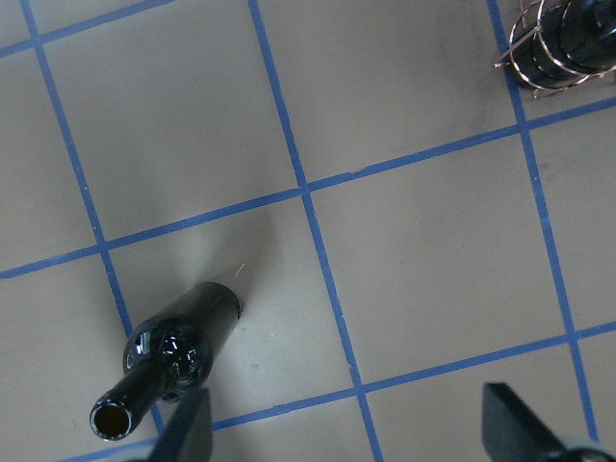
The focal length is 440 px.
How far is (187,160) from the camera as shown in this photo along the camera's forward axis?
49.2 centimetres

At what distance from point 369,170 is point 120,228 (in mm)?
286

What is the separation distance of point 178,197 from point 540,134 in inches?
15.71

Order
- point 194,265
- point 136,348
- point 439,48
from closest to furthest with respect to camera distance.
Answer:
point 136,348 < point 439,48 < point 194,265

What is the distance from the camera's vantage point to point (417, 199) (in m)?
0.486

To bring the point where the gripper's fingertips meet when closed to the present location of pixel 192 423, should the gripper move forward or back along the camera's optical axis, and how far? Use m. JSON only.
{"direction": "back", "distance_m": 0.037}

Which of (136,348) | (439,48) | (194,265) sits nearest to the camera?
(136,348)

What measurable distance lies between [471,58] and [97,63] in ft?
1.323

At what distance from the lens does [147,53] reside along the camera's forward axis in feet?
1.584

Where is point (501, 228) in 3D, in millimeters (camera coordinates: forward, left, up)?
(485, -205, -1)

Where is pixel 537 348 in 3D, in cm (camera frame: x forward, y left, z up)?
(49.6, -25.0, -13.5)

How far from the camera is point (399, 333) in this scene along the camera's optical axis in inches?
19.73

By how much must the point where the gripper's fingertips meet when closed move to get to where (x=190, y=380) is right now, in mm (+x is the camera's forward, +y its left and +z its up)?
(188, 108, -60)

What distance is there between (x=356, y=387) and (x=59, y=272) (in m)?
0.367

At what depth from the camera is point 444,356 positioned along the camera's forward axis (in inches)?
19.75

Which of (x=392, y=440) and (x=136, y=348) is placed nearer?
(x=136, y=348)

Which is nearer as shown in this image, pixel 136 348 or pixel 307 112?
pixel 136 348

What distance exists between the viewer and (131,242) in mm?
505

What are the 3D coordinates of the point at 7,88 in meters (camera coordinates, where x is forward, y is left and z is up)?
(0.493, 0.342, 0.156)

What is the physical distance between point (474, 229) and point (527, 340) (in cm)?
13.9

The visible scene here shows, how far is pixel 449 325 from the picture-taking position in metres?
0.498

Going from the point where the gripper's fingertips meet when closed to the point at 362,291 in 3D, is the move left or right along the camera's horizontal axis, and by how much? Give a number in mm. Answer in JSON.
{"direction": "right", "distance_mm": 44}

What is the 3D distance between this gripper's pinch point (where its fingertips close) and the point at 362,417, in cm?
39.0

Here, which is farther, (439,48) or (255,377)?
(255,377)

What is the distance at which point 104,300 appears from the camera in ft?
1.683

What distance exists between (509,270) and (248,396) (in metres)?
0.328

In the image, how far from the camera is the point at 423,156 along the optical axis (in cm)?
48.1
